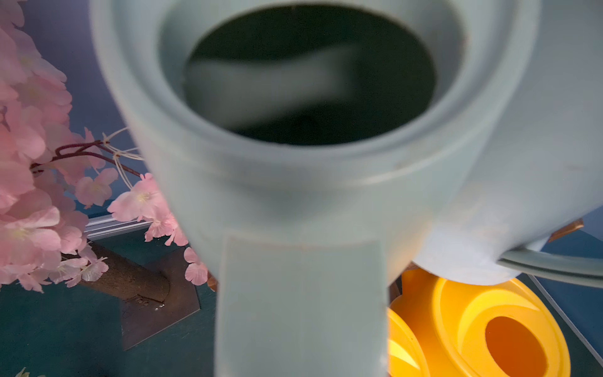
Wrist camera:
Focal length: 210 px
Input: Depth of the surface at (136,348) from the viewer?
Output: 37.6 cm
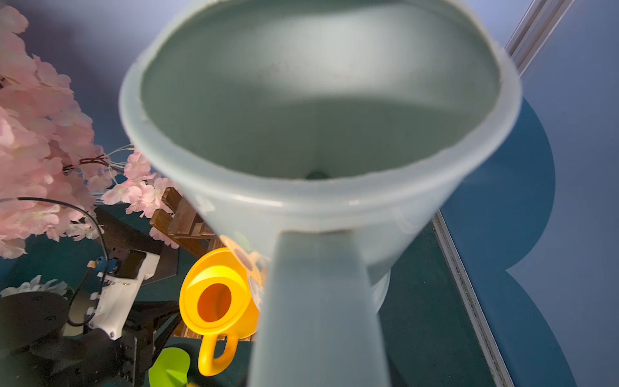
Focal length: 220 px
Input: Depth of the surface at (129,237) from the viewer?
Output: 47.7 cm
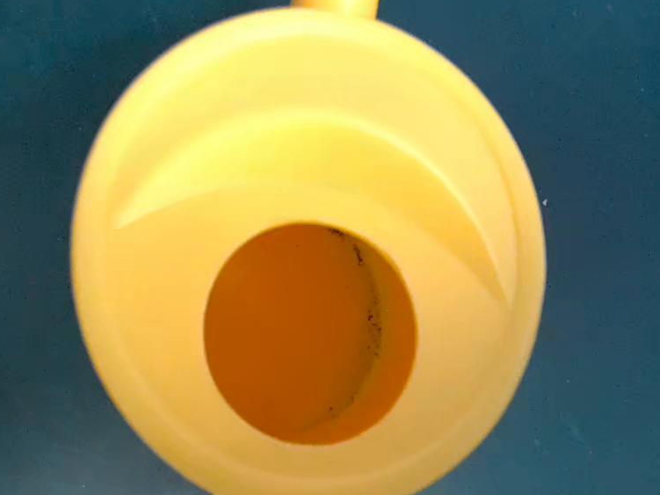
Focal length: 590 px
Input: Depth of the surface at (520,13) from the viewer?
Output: 29.6 cm
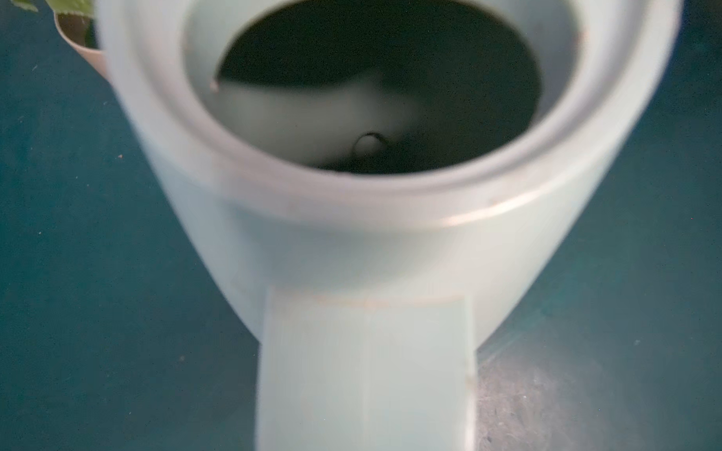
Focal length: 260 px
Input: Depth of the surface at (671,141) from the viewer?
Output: 24.3 cm
